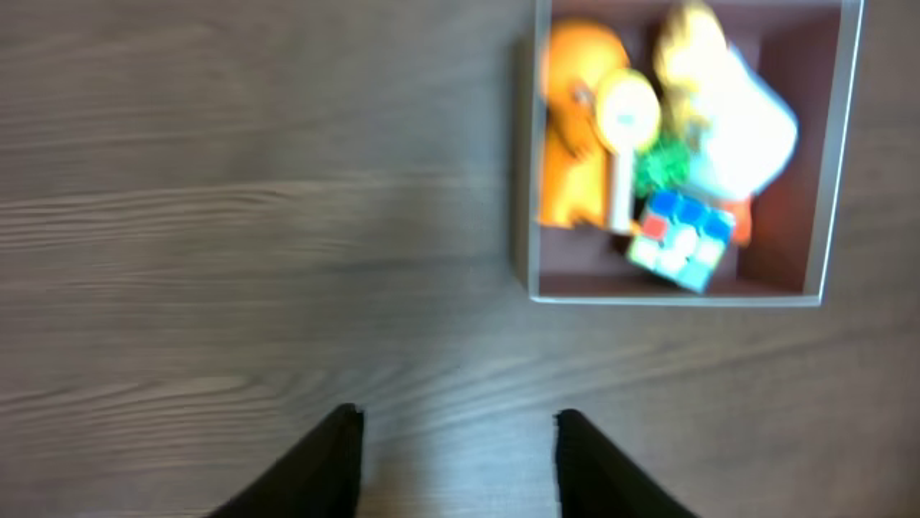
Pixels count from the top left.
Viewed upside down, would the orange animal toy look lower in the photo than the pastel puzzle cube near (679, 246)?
yes
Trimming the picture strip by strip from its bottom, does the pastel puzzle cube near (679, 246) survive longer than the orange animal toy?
no
